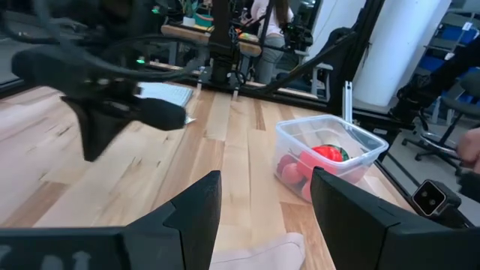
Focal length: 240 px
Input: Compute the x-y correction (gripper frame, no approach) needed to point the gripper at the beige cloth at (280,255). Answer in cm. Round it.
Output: Move the gripper 3 centimeters to the right and 16 centimeters down.
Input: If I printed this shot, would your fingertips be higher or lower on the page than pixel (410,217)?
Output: In the shot, the fingertips appear higher than pixel (410,217).
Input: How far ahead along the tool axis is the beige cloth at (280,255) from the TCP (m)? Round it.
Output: 0.11 meters along the approach axis.
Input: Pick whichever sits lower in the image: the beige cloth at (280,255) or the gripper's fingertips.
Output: The beige cloth at (280,255) is lower in the image.
